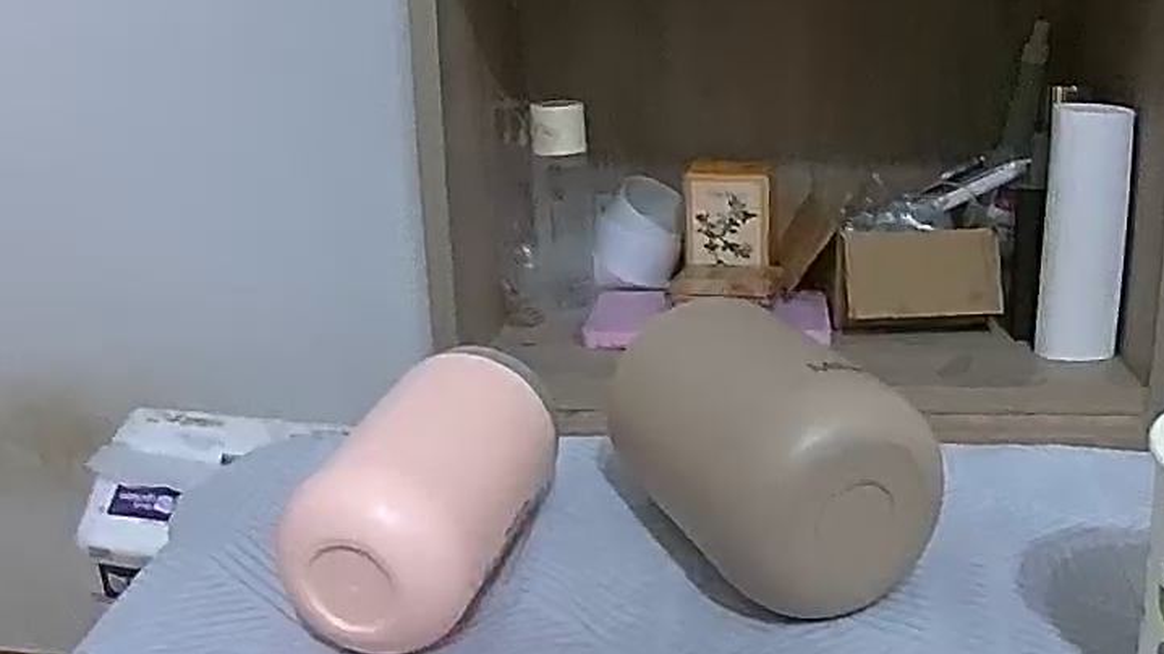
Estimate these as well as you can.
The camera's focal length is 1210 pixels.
Query: How wide do my fingers need to spread to hold the pink bottle located at <399, 530>, in millimeters? Answer in JSON.
Result: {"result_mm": 58}
Query: Tell me the distance from the viewpoint to the pink bottle located at <399, 530>. Give it in millimeters. Answer in JSON.
Result: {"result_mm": 330}
